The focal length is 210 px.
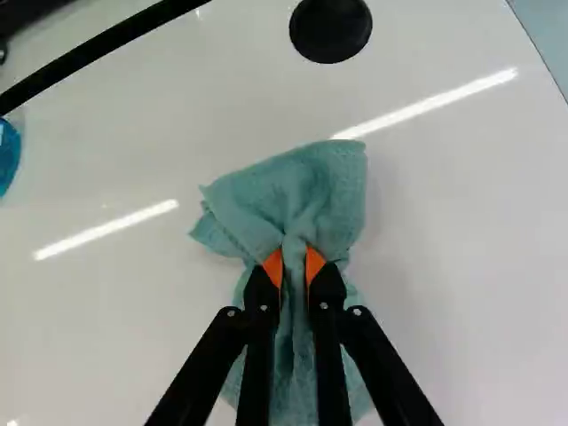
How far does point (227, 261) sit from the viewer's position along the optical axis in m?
0.222

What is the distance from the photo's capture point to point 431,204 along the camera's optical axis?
20.6cm

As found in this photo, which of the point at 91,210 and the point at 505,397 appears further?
the point at 91,210

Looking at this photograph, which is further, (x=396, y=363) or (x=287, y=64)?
(x=287, y=64)

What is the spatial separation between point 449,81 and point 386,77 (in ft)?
0.207

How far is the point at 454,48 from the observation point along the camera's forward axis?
21.2 cm

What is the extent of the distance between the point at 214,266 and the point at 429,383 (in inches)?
9.41

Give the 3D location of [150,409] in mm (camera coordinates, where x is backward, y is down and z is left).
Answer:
(-219, 201, 150)

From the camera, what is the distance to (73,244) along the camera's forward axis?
0.242 meters

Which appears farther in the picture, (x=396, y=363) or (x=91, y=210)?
(x=91, y=210)

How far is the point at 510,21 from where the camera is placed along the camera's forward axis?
0.207m

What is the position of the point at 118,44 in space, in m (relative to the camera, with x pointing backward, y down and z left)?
(-0.252, -0.218, 0.213)

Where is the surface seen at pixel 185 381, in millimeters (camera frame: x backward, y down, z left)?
(-88, 68, 45)

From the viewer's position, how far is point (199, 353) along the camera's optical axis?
100mm

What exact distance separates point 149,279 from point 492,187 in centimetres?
36.4

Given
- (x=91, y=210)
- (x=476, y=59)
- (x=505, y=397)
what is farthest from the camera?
(x=91, y=210)

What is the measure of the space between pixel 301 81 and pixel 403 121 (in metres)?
0.115

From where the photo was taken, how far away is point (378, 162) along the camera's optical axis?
0.214 m

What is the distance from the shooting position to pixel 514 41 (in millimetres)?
206

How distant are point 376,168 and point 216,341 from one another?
20.0 cm

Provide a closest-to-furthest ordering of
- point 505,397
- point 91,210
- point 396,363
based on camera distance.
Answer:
point 396,363
point 505,397
point 91,210

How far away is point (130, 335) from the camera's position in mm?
227

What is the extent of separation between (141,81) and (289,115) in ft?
0.605
